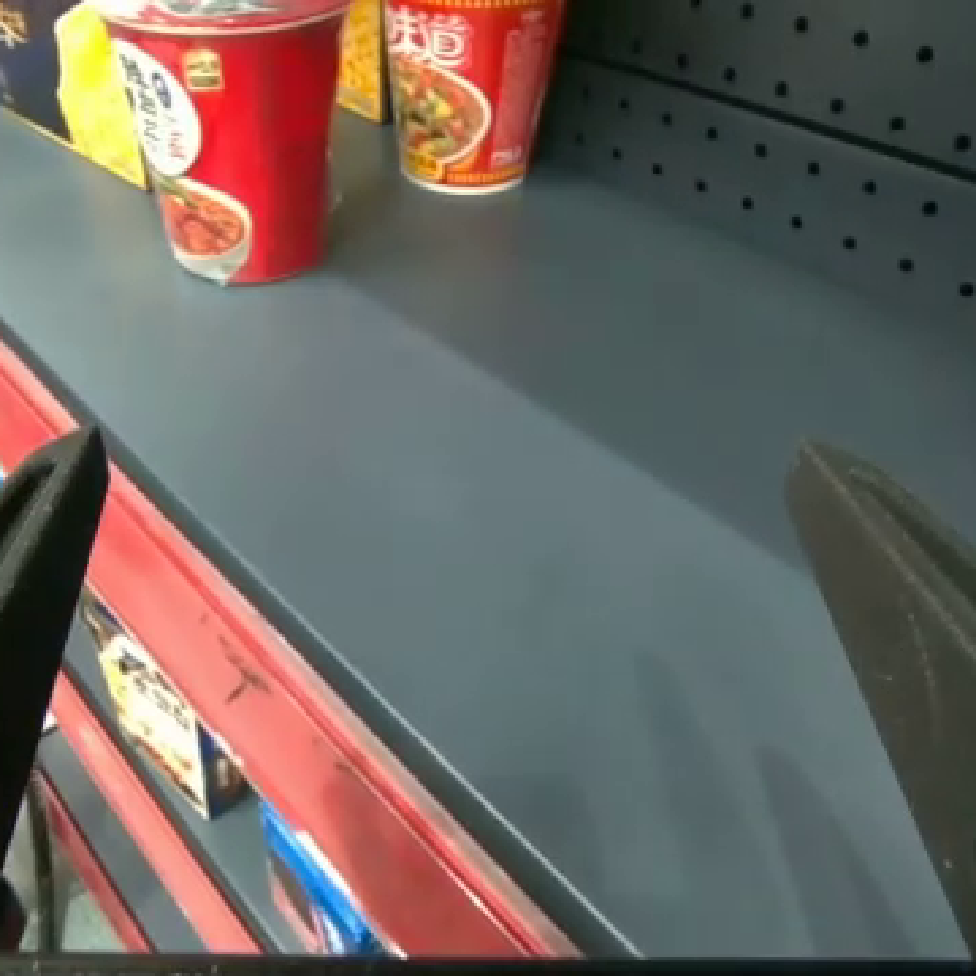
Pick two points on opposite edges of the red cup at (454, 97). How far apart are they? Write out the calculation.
Actual size ≈ 7.1 cm
Edge pixels: (394, 97), (543, 97)
Size in pixels = 543 - 394 = 149 px
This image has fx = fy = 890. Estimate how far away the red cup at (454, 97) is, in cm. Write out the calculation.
Depth = focal length · actual size / size in pixels = 890 · 7.1 / 149 = 42.4 cm
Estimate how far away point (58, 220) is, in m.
0.389
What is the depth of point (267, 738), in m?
0.246
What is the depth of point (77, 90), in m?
0.431
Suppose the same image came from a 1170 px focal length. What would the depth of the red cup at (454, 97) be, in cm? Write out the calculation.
Depth = focal length · actual size / size in pixels = 1170 · 7.1 / 149 = 55.8 cm
